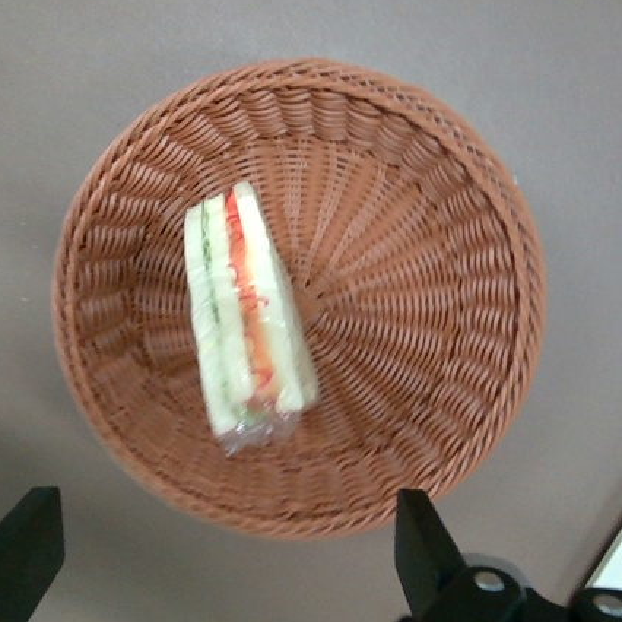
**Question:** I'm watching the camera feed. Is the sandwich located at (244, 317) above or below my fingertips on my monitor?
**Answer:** above

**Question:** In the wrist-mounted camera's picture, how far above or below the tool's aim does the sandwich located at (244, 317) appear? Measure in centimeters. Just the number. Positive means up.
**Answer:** 2.9

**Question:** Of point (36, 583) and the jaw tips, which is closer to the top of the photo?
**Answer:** the jaw tips

